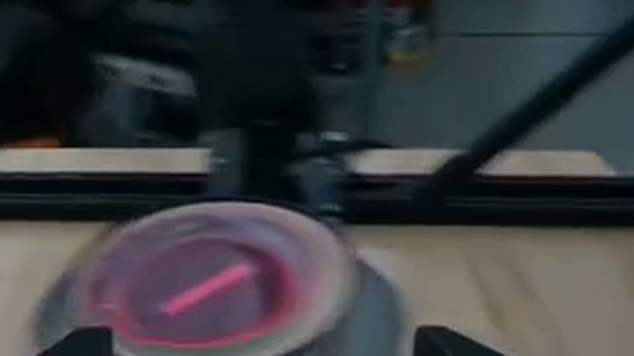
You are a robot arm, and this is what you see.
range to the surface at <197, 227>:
56.1 centimetres
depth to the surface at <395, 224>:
70.1 centimetres
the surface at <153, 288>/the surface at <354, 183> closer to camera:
The surface at <153, 288>
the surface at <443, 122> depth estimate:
332.0 centimetres
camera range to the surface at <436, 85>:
377.5 centimetres
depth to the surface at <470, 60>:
417.8 centimetres
